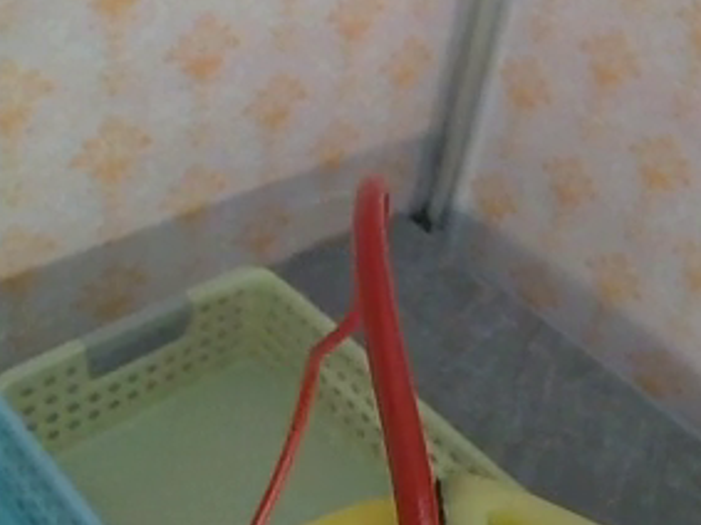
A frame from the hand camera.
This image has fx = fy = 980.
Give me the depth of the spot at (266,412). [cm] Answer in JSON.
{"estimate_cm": 71.9}

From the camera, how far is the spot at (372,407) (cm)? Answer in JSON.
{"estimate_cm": 67.0}

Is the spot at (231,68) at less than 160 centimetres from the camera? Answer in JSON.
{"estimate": true}

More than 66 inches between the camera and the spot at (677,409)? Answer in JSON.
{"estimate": false}

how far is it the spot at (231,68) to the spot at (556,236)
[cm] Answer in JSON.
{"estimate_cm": 35.4}

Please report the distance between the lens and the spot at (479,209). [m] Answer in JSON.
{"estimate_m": 0.947}

